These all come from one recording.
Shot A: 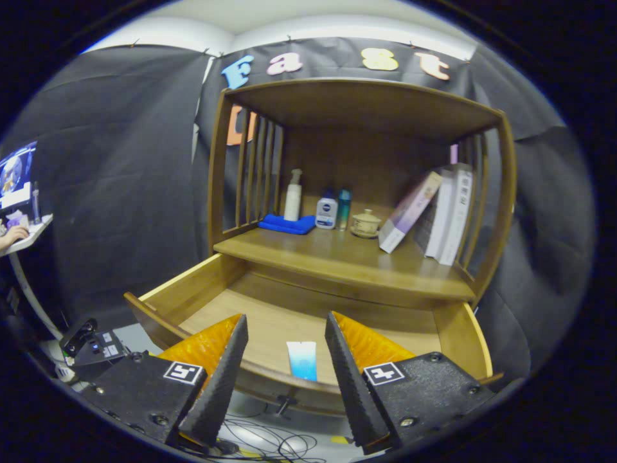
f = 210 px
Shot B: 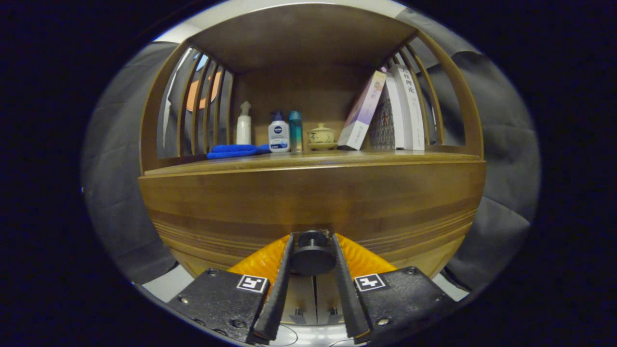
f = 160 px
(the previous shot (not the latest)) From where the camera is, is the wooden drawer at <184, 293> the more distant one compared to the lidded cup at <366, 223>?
No
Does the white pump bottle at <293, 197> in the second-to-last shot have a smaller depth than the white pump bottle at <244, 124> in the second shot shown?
No
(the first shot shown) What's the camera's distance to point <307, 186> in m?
0.659
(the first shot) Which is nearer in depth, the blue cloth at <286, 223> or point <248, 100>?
point <248, 100>
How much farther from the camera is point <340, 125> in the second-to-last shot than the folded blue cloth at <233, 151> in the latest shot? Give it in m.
0.204
